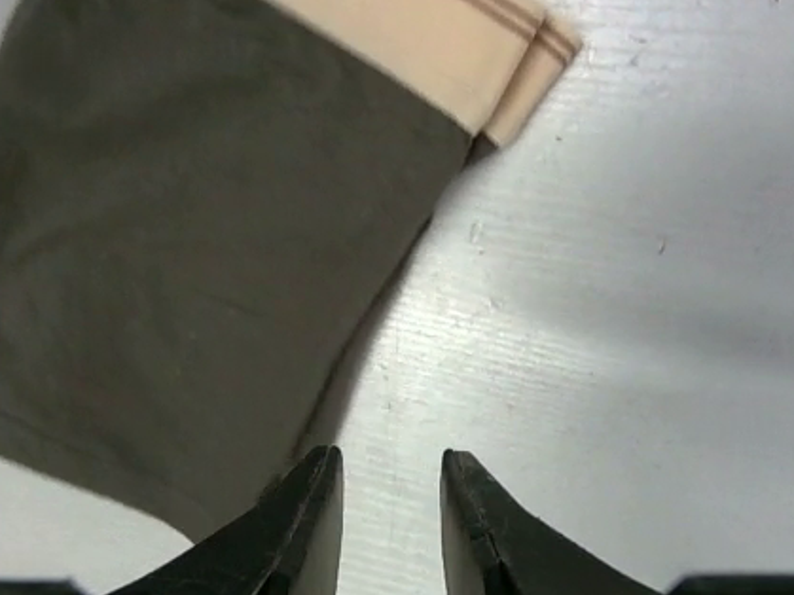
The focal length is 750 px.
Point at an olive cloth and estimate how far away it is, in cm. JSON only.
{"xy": [220, 118], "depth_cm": 23.7}
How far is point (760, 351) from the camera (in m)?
0.214
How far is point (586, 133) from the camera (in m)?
0.210
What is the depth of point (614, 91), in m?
0.205
